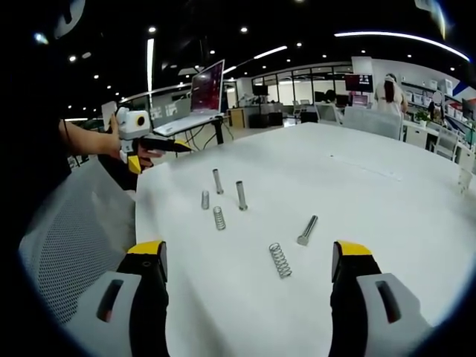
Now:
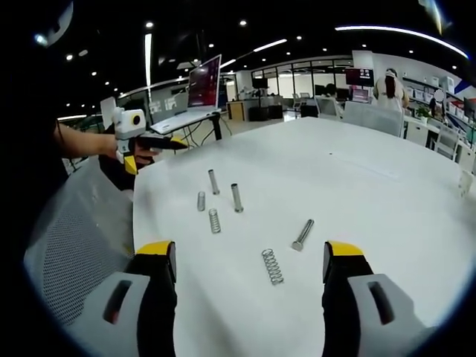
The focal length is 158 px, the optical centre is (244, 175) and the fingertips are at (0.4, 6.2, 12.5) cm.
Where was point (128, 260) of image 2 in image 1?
[122, 259]
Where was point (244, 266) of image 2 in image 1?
[250, 261]
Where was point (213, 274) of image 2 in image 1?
[218, 270]
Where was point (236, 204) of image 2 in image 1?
[240, 202]
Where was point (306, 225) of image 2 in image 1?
[310, 221]
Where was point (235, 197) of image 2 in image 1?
[240, 195]
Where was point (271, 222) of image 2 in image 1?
[275, 218]
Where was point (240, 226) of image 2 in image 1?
[245, 223]
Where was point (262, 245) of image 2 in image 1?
[268, 241]
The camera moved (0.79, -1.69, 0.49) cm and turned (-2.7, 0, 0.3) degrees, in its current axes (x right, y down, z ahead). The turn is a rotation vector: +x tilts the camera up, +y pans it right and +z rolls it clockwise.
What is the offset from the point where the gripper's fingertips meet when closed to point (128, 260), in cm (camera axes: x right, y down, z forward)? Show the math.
Same point in image 1: (122, 259)
Lens distortion: too large to triangulate
Depth ≈ 20.3 cm
Right of the camera ≈ -21.9 cm
Down from the camera ≈ 16.0 cm
From the fingertips = (right, down, depth) − fingertips = (-21.9, 16.0, 20.3) − (0.4, 6.2, 12.5) = (-22.3, 9.8, 7.8) cm
Is that point where the fingertips would close? no
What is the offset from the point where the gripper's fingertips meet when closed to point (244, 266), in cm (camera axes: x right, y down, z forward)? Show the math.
Same point in image 1: (250, 261)
Lens distortion: too large to triangulate
Depth ≈ 18.6 cm
Right of the camera ≈ -0.1 cm
Down from the camera ≈ 12.2 cm
From the fingertips = (right, down, depth) − fingertips = (-0.1, 12.2, 18.6) − (0.4, 6.2, 12.5) = (-0.5, 6.0, 6.1) cm
Is that point where the fingertips would close? no
